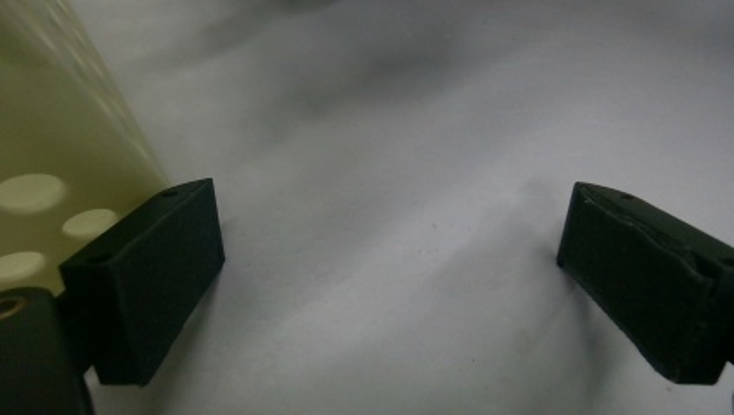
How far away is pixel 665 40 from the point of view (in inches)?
5.34

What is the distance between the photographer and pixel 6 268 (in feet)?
0.234

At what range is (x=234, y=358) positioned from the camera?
8.8cm

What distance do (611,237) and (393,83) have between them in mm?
79

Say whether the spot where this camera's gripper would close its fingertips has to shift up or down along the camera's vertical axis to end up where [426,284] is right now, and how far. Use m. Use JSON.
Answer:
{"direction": "down", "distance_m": 0.018}

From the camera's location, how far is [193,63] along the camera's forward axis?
0.408 ft

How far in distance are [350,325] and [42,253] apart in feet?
0.216

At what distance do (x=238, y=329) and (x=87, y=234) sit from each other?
0.038 metres

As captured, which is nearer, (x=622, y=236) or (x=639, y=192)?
(x=622, y=236)

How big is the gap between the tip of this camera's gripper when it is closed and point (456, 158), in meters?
0.024

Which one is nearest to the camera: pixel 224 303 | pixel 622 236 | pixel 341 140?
pixel 622 236

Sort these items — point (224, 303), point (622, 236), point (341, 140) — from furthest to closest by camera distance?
point (341, 140)
point (224, 303)
point (622, 236)

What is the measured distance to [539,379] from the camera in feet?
0.286

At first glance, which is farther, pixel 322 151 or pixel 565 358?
pixel 322 151

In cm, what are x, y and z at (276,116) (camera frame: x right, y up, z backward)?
(-2.8, 2.8, -11.6)

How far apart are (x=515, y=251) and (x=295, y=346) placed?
2.42 inches

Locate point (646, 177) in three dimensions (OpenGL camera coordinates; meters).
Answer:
(0.083, 0.009, -0.111)

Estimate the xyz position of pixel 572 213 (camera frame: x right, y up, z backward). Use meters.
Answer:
(0.046, -0.001, -0.084)

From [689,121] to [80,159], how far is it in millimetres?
165

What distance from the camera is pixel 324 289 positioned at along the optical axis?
9.5cm

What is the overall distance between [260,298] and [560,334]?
74 millimetres

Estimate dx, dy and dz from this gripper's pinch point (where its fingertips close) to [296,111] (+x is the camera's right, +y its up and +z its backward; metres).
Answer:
(-0.032, 0.032, -0.006)

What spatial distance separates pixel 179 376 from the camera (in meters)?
0.086

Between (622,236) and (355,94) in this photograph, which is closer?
(622,236)

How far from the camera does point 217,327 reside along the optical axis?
90mm

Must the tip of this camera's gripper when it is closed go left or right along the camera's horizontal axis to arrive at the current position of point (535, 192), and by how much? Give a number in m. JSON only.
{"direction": "right", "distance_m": 0.039}

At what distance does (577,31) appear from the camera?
0.446 ft
